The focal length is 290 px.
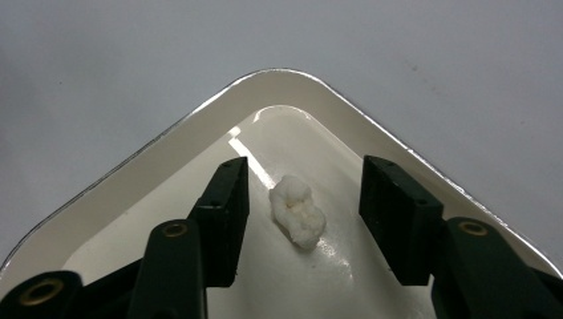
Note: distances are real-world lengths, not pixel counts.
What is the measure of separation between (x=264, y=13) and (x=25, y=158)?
149 millimetres

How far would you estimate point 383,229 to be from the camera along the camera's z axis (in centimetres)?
8.1

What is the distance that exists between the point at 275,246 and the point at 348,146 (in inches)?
2.06

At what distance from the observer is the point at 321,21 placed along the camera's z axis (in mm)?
166

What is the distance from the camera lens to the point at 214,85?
0.499 ft

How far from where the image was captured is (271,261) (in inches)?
4.32

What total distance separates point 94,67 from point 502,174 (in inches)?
8.41

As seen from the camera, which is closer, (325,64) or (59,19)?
(325,64)

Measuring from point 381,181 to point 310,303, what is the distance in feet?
0.17

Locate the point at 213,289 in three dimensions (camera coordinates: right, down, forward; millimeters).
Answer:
(-25, 48, 107)

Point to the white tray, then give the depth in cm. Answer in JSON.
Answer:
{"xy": [201, 129], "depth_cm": 12.7}

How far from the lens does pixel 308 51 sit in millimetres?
157

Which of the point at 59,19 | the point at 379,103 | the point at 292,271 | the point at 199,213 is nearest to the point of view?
the point at 199,213

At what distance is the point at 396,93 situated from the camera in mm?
140

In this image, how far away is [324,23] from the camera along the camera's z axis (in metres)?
0.17

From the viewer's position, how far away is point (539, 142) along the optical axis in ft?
0.40

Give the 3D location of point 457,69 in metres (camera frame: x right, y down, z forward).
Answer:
(0.088, -0.045, 0.143)

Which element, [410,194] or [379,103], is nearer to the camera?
[410,194]
